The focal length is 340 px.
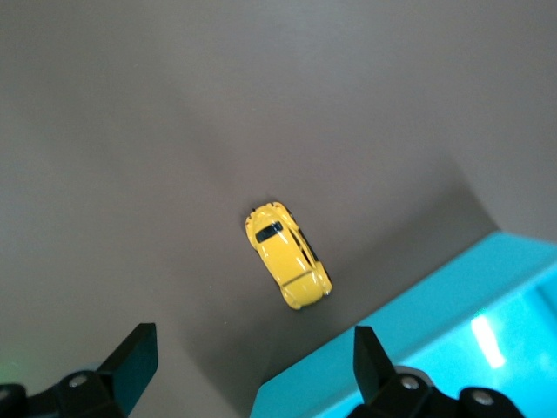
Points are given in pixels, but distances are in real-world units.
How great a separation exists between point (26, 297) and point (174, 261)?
0.166m

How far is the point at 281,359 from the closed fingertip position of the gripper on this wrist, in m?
0.212

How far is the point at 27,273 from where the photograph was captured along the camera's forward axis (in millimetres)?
347

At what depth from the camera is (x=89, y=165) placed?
32.7cm

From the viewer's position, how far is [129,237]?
337 millimetres

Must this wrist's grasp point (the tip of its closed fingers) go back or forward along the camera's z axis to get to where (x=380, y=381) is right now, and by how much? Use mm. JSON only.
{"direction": "back", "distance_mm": 51}

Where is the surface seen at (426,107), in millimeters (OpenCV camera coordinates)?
(133, -94, 307)

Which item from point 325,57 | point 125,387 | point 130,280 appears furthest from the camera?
point 130,280

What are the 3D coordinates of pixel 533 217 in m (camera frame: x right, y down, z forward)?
(0.241, 0.007, 0.318)

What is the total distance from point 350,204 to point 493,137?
14.5 centimetres

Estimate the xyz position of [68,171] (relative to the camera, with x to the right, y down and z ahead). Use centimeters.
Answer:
(-20.9, -3.8, 32.9)

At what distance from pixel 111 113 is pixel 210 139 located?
0.097m

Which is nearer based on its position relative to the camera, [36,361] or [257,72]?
[257,72]

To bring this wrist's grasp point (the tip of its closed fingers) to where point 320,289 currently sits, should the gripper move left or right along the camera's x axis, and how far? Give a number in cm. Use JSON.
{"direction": "right", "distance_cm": 4.9}

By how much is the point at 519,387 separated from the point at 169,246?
387 mm

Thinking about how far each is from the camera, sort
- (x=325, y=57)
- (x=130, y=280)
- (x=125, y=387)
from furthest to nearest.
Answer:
(x=130, y=280)
(x=325, y=57)
(x=125, y=387)

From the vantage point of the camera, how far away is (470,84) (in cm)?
30.2

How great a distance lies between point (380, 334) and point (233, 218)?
0.573 ft

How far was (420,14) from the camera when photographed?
29.4cm

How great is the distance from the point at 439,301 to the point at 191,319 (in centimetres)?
24.0

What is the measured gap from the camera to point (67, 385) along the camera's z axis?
0.102m

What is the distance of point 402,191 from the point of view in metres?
0.320

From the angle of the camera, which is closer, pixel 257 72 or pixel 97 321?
pixel 257 72

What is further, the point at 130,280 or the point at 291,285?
the point at 130,280

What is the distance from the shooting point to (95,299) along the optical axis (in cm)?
34.9

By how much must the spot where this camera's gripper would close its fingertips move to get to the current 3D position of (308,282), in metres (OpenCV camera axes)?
(0.037, 0.007, 0.147)

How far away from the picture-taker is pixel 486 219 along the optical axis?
0.321 meters
